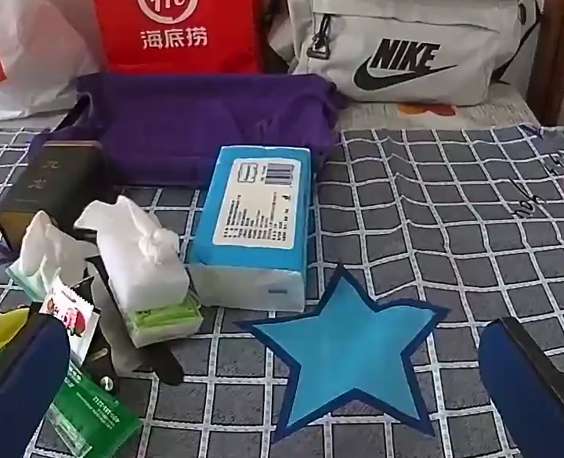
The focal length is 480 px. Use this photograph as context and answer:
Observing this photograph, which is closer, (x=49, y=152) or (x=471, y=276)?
(x=471, y=276)

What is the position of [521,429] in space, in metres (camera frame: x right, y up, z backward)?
(0.050, -0.044, -0.087)

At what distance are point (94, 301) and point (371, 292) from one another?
233 millimetres

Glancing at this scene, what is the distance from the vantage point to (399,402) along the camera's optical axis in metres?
0.330

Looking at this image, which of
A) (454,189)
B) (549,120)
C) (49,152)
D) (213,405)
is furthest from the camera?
(549,120)

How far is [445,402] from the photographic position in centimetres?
32.7

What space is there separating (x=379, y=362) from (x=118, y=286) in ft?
0.664

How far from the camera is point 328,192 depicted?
1.680 feet

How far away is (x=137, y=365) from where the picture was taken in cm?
34.9

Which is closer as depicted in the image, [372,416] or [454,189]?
[372,416]

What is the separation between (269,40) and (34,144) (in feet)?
1.170

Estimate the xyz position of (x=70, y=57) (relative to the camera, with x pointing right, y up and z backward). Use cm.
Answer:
(-30.8, 24.3, -62.1)

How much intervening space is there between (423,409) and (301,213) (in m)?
0.188

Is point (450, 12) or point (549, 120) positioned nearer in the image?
point (450, 12)

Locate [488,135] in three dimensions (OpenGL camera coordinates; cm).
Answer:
(27.4, 11.9, -58.9)

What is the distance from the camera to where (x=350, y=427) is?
319mm

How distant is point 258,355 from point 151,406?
91mm

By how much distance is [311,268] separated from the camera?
0.434 meters

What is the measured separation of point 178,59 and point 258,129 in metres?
0.176

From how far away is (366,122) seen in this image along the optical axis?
2.024 feet

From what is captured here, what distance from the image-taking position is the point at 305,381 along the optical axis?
34.9cm

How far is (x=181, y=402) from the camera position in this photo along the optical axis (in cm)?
34.0

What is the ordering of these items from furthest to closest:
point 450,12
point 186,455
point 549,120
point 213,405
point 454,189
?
point 549,120 > point 450,12 > point 454,189 > point 213,405 > point 186,455
